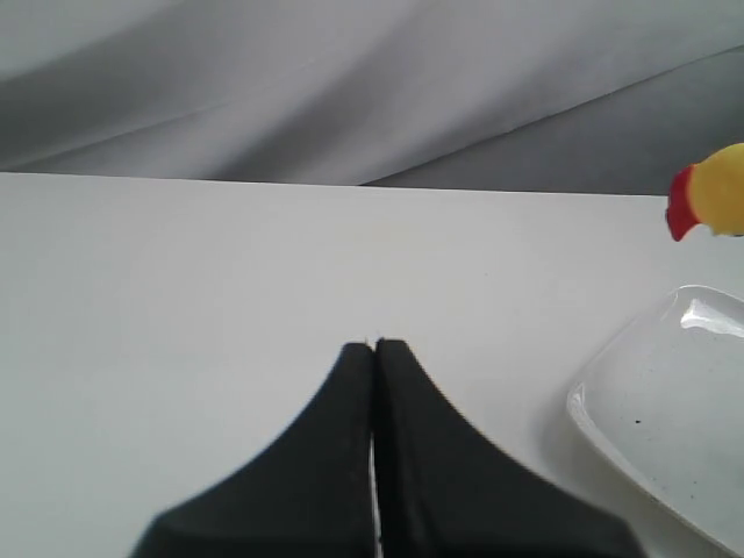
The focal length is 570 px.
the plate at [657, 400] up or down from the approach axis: Down.
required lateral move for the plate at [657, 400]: Right.
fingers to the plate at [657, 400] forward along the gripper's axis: 224 millimeters.
